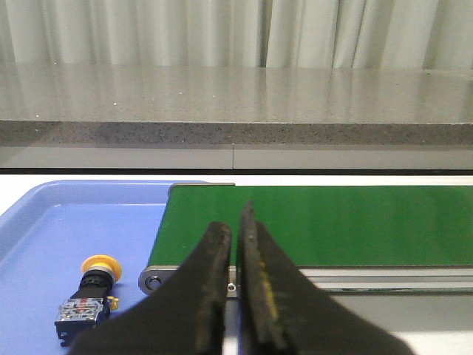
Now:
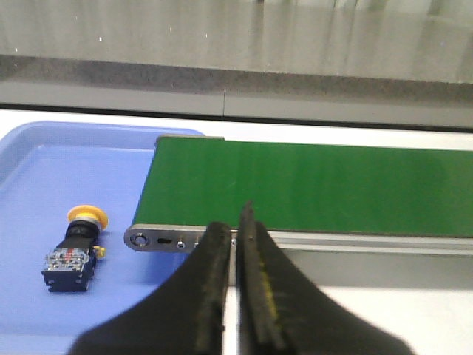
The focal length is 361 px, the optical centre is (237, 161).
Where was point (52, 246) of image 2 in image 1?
[66, 298]
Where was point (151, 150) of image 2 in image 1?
[164, 202]
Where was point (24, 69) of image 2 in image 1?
[43, 134]
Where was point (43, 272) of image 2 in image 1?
[56, 323]
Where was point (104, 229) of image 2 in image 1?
[118, 281]
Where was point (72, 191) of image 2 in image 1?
[86, 246]
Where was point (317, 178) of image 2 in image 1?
[331, 217]
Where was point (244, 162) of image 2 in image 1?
[256, 205]
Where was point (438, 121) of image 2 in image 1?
[447, 163]
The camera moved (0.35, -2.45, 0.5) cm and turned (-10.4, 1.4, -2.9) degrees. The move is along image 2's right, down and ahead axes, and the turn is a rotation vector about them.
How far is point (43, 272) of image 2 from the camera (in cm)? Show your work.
Match in image 1: (56, 323)
Lens distortion: small
With the camera's turn undone = (56, 323) rotated by (10.4, -1.4, 2.9) degrees = (50, 242)
Disparity in y = 242 - 272 = -30 px
Pixels from centre = 242 - 161 = 81 px
Depth = (focal length × move down - pixels from centre × move ahead) / disparity = (361 × (-2.45) - 81 × 0.5) / (-30) = (-884.45 - 40.5) / (-30) = -924.95 / (-30) = 30.8 cm
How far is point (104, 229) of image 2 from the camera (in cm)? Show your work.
Match in image 1: (118, 281)
Lens distortion: small
With the camera's turn undone = (118, 281) rotated by (10.4, -1.4, 2.9) degrees = (109, 206)
Disparity in y = 206 - 229 = -23 px
Pixels from centre = 206 - 161 = 45 px
Depth = (focal length × move down - pixels from centre × move ahead) / disparity = (361 × (-2.45) - 45 × 0.5) / (-23) = (-884.45 - 22.5) / (-23) = -906.95 / (-23) = 39.4 cm
